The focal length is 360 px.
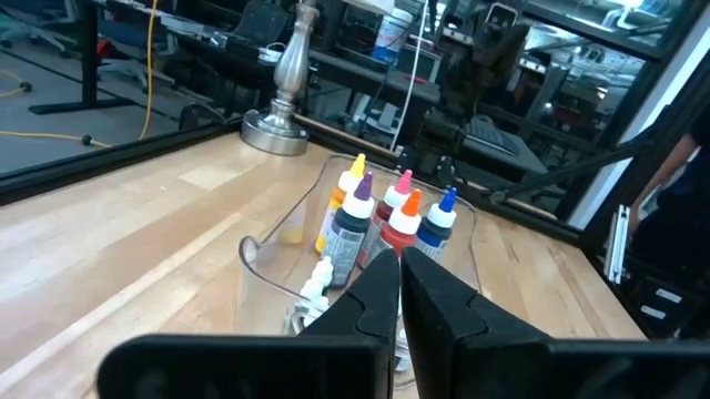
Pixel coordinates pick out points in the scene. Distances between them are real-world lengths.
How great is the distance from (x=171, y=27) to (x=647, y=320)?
2.326m

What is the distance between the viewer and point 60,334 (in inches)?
9.17

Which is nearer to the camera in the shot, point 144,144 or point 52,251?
point 52,251

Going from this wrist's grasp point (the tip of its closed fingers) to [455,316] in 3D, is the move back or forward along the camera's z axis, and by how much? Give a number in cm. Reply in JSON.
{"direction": "back", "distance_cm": 4.4}

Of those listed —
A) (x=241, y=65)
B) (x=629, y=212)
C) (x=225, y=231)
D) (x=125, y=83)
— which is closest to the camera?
(x=225, y=231)

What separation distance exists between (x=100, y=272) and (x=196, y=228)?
0.103 m

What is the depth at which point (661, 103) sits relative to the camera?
153.1 cm

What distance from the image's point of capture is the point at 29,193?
0.333 metres

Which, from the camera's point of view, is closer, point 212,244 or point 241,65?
point 212,244

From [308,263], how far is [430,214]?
141 mm

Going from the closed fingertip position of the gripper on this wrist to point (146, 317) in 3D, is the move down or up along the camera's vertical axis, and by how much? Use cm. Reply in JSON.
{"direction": "down", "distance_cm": 6.6}

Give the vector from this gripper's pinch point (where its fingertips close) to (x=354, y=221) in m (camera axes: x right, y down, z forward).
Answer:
(-0.014, -0.002, 0.227)

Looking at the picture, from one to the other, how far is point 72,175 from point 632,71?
7.663 ft

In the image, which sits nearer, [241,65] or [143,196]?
[143,196]

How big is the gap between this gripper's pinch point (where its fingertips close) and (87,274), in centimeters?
28.4

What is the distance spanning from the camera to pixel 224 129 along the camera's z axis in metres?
0.640

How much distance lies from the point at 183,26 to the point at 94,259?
2127 mm

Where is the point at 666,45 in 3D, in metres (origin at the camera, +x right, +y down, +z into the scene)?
(1.350, -0.689, 1.560)

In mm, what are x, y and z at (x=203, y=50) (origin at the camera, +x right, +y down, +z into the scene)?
(-847, -836, 1951)

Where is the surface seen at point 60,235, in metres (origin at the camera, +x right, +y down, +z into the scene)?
(-0.257, 0.028, 0.307)

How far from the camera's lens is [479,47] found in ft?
1.722

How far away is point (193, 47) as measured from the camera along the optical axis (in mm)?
1958

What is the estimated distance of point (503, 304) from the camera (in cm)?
44.4

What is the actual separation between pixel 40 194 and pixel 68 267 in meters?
0.116

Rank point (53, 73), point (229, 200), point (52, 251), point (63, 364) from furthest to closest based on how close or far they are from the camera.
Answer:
1. point (53, 73)
2. point (229, 200)
3. point (52, 251)
4. point (63, 364)

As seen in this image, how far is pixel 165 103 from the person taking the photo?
10.185 ft

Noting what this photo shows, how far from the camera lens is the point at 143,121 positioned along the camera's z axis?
283.9 cm
